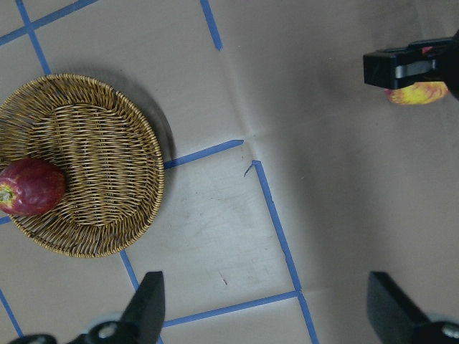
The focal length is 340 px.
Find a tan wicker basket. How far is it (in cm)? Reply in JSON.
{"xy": [67, 120], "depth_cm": 46.2}
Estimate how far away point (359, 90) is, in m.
0.422
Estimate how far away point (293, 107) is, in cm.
43.5
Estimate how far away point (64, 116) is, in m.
0.462
